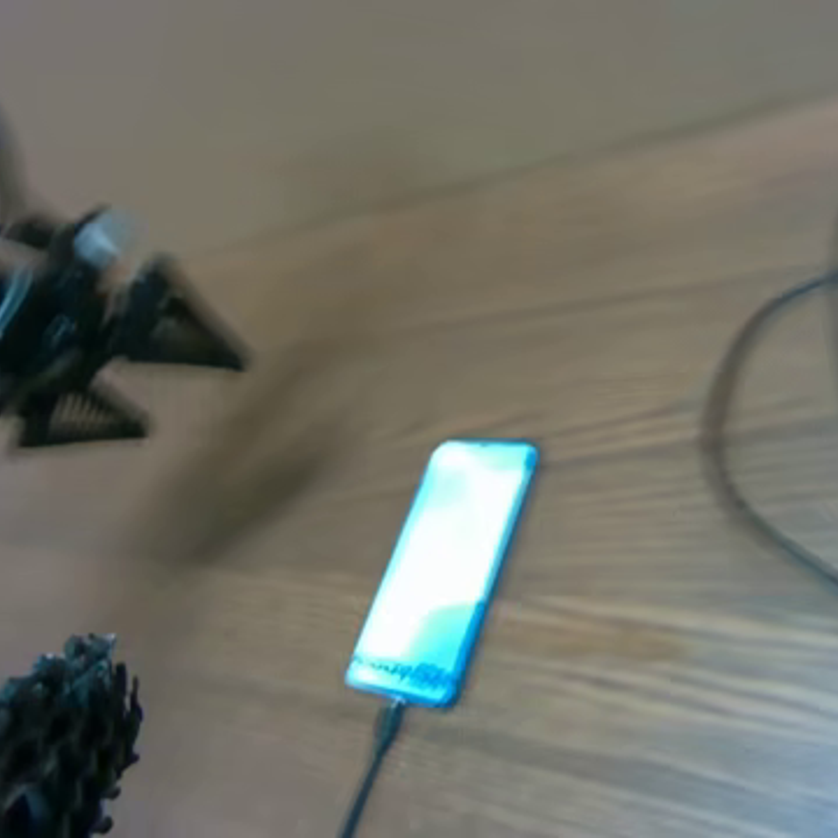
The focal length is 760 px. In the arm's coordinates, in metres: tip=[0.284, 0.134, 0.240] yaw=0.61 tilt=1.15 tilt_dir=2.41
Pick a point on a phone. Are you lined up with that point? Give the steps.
Phone: at (424, 618)
Going straight down, the gripper lands: below the picture
Error right in the picture: about -0.182 m
Error up in the picture: about 0.141 m
Picture right, in the arm's axes = (cos(yaw), sin(yaw)) = (cos(0.61), sin(0.61)) = (0.820, 0.573)
Picture up, in the arm's axes = (-sin(yaw), cos(yaw)) = (-0.573, 0.820)
Move = error right * picture right + error up * picture up = -0.182 * (0.820, 0.573) + 0.141 * (-0.573, 0.820) = (-0.230, 0.011) m
Target = tip + move = (0.284, 0.134) + (-0.230, 0.011) = (0.054, 0.145) m
Distance to move = sqrt((-0.230)^2 + 0.011^2) = 0.230 m
Lined up (within 0.02 m)? 0.230 >= 0.02, so no
